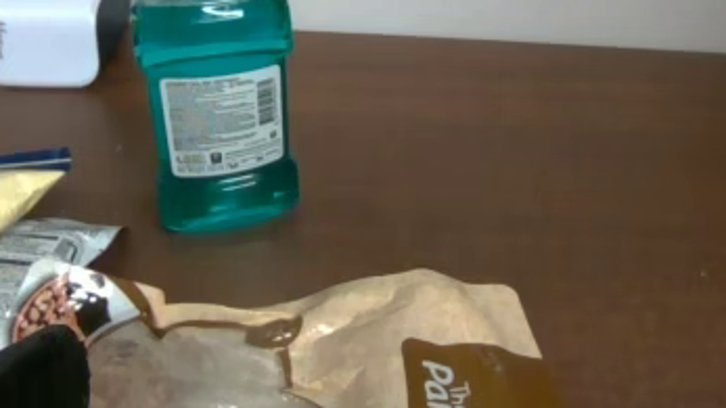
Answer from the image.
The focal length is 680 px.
<question>To get the barcode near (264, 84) farther from the gripper, should someone slide it right or left in the camera image?</question>
<answer>Left</answer>
<question>If the photo were mistakenly rotated 180 degrees and then flipped left-to-right, which side of centre would the blue bottle near (214, 36) be on, left or right?</question>
<answer>Left</answer>
